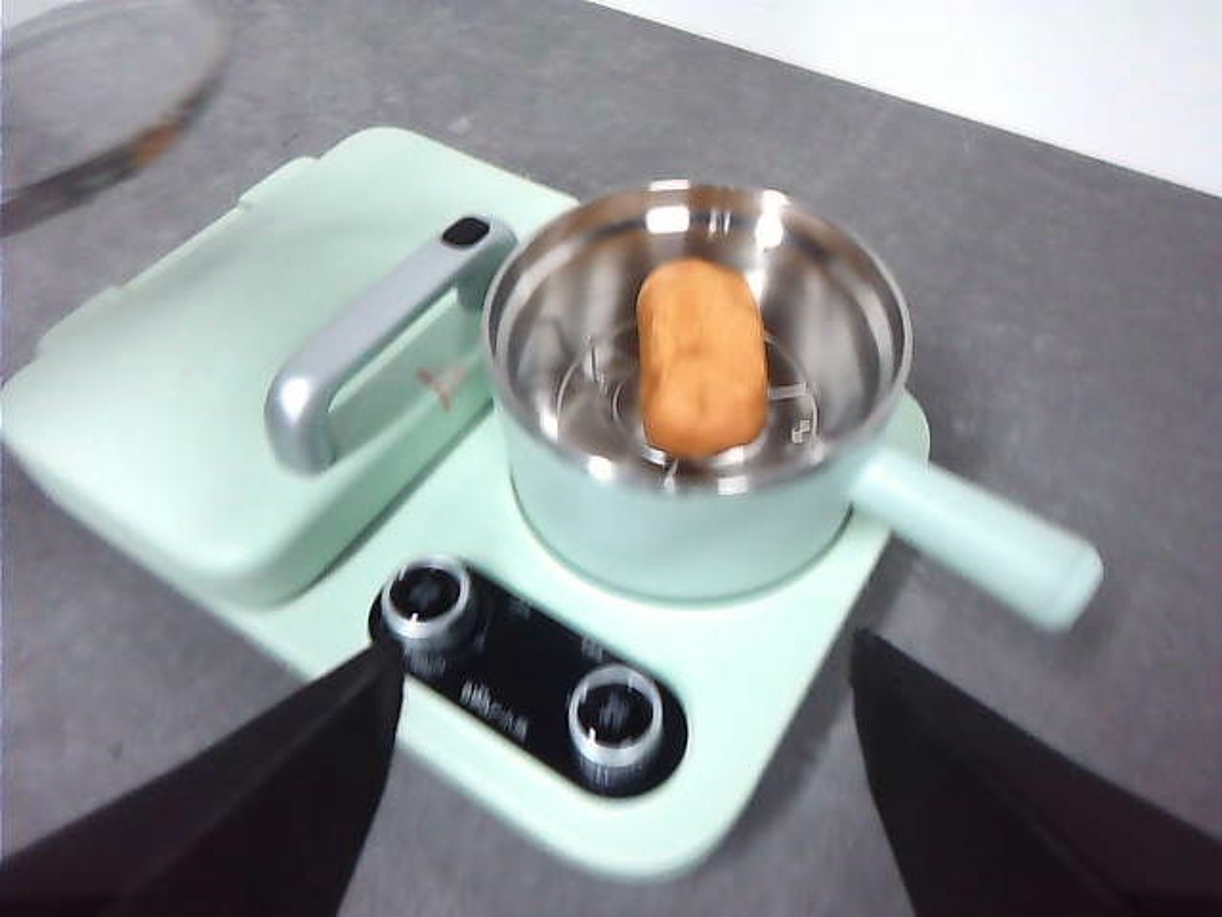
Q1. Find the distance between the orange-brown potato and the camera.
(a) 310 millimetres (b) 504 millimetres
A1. a

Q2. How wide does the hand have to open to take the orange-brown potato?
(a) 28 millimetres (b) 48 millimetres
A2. b

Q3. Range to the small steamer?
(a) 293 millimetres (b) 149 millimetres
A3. a

